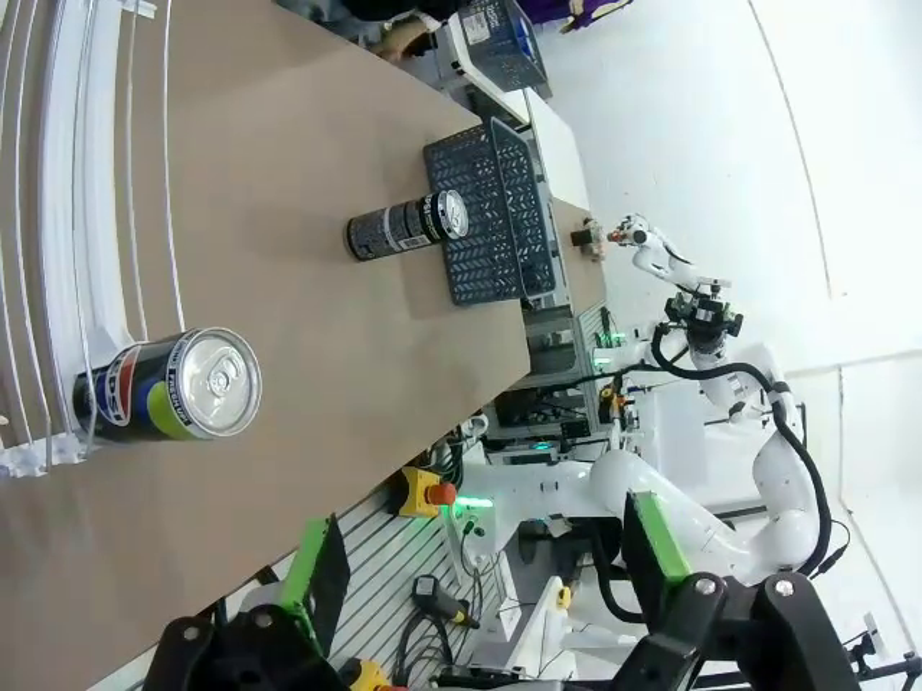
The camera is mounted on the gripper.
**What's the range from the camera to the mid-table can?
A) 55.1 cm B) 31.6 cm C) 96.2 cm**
A) 55.1 cm

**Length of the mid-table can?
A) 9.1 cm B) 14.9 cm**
B) 14.9 cm

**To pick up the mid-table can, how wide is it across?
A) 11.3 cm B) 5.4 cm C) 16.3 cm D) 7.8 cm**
B) 5.4 cm

